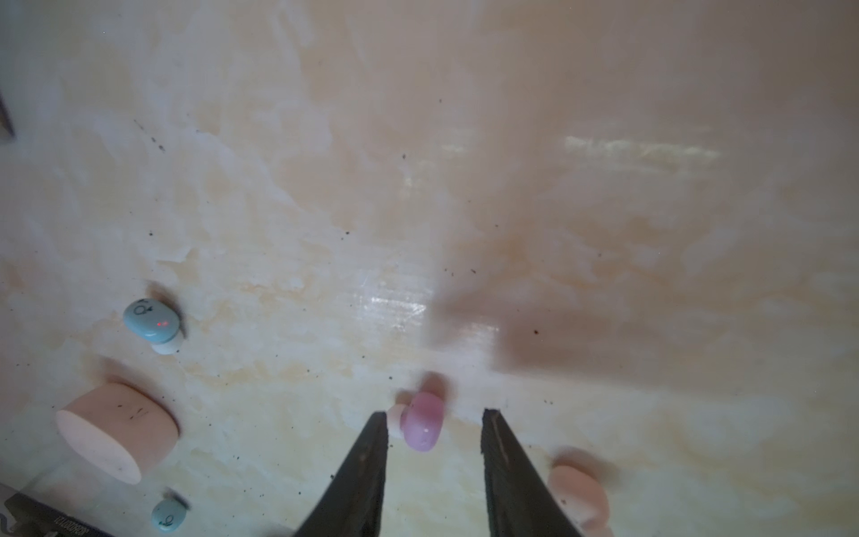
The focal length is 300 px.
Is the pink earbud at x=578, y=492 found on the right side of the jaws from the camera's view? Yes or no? yes
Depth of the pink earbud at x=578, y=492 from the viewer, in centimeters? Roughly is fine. 11
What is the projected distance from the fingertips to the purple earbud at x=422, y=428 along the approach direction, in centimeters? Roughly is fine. 1
